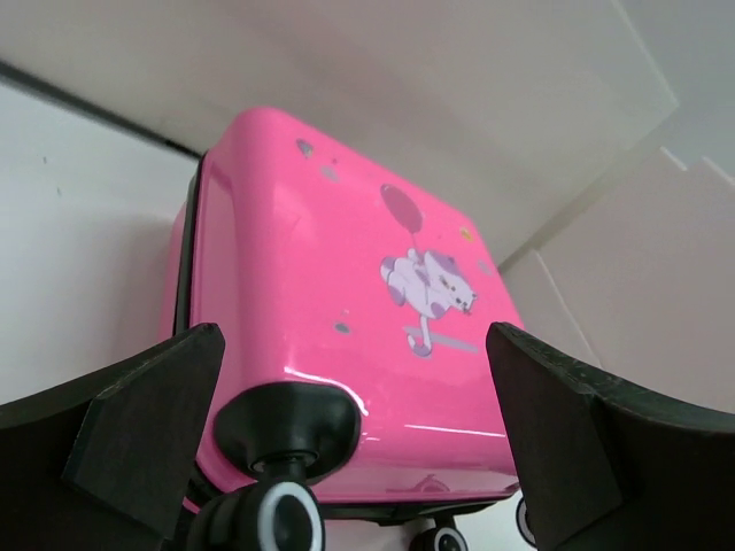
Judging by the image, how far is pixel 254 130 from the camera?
0.432 metres

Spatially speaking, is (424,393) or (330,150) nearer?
(424,393)

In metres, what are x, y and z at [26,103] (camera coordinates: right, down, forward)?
(-0.417, -0.216, 0.540)

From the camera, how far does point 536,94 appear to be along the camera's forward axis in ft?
2.501

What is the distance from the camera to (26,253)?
17.21 inches

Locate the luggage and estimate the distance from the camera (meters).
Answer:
[334, 264], 0.376 meters

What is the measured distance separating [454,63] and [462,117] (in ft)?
0.329

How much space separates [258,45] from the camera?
60.9 cm

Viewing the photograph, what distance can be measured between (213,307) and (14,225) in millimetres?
271

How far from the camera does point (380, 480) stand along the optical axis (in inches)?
13.61

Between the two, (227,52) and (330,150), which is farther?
(227,52)

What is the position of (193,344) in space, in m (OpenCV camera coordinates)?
(-0.050, 0.018, 0.126)

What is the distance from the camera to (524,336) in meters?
0.124

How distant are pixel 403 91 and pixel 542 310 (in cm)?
58.4

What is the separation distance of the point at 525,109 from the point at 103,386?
0.829m

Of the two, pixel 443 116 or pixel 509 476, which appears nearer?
pixel 509 476

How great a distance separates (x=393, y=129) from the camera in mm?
757

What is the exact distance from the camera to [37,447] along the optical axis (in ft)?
0.225
